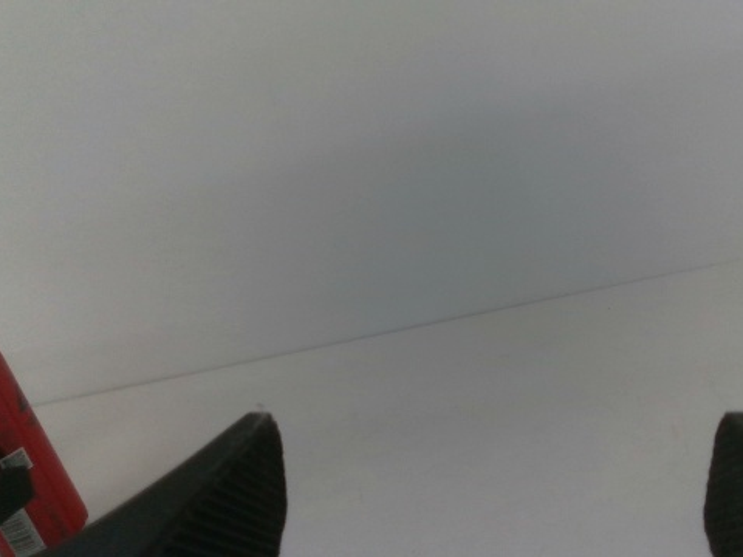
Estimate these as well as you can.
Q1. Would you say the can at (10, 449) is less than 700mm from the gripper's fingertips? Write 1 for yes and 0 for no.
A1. 1

